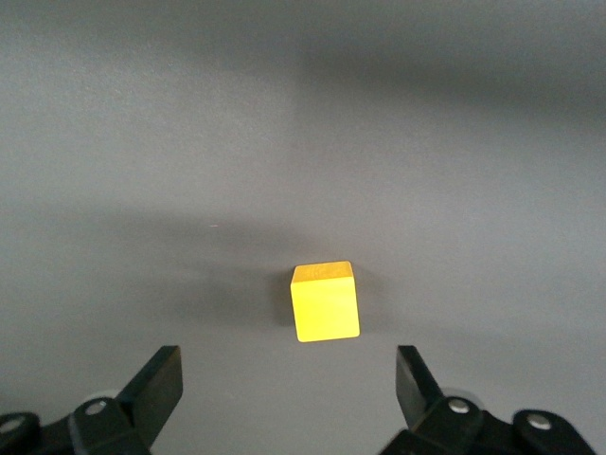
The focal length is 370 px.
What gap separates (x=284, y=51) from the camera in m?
0.304

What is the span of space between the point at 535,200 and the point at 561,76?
0.103m

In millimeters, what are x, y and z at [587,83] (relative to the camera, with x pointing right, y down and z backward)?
(232, -119, -298)

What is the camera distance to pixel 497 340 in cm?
33.7

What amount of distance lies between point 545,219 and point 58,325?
463 millimetres

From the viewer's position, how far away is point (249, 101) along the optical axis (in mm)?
311

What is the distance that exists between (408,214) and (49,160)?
0.324 metres

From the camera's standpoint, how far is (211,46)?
30.5 centimetres

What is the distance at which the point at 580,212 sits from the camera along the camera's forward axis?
315mm

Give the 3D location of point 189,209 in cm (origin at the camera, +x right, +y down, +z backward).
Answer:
(-10.4, -1.8, -32.8)

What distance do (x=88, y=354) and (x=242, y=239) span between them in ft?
0.639

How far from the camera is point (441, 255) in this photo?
0.326 meters

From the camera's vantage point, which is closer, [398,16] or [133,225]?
[398,16]

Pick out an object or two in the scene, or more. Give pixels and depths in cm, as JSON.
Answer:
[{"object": "block", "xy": [325, 300], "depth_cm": 28.5}]

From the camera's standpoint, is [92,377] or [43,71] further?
[92,377]

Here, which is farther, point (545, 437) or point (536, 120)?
point (536, 120)

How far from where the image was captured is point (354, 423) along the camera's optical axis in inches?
14.06

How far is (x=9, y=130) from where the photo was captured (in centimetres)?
32.3
